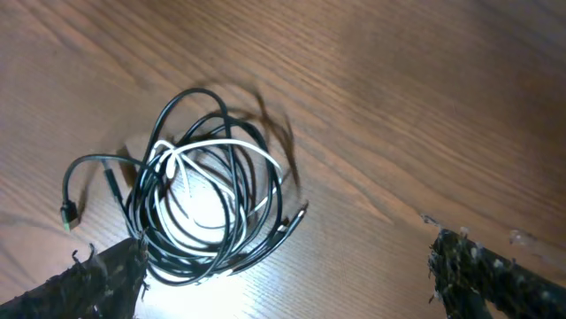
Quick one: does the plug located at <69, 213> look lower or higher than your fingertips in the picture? Higher.
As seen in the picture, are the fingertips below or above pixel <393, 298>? Above.
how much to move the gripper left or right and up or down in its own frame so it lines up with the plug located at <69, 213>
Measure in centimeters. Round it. Left: 22 cm; down: 10 cm.
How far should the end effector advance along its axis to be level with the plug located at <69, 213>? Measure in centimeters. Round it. Approximately 17 cm.
